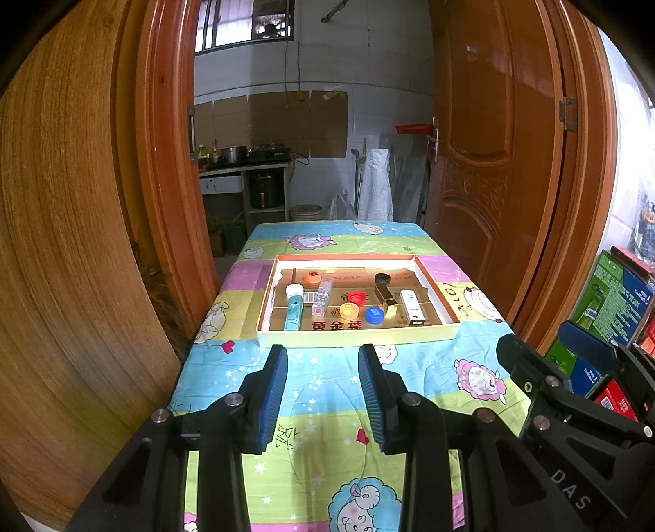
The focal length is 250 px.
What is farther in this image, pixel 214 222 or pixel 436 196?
pixel 214 222

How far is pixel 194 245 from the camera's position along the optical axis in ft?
1.217

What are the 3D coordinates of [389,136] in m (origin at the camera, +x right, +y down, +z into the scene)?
(0.596, -1.382, 1.975)

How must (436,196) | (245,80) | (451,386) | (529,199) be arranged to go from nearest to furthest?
(451,386) → (529,199) → (436,196) → (245,80)

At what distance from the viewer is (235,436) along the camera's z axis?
0.062 meters

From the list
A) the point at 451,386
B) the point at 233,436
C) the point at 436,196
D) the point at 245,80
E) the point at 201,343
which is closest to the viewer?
the point at 233,436

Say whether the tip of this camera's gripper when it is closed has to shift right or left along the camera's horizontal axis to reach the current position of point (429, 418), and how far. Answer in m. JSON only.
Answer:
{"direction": "right", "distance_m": 0.034}

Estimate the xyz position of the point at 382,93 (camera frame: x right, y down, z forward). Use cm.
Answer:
(53.7, -178.5, 178.2)

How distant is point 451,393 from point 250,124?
7.925 ft

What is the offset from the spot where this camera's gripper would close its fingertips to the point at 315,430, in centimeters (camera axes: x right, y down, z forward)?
(-1.0, 12.3, 11.3)

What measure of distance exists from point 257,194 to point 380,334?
179.5cm

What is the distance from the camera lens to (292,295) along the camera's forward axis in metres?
0.429

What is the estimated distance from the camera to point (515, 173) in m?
0.552

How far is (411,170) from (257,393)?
1.862 m

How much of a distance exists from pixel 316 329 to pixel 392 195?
171.4 centimetres

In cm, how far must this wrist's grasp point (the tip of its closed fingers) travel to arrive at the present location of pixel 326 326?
25.7

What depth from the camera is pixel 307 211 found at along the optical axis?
2.118 m

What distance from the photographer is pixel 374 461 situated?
0.209m

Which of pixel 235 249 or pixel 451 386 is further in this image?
pixel 235 249

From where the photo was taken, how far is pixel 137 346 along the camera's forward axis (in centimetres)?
22.4

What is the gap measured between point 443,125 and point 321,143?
1344 millimetres

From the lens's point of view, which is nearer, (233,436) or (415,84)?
(233,436)

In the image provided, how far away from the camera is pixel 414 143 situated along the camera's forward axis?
4.926ft

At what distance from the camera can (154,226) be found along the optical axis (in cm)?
27.8

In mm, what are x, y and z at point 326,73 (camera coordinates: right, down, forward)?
(17, -1913, 1667)

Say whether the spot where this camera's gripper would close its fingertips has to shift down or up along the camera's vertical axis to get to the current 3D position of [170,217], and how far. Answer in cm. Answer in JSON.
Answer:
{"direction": "up", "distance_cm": 13.3}

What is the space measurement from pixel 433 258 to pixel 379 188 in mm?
1151
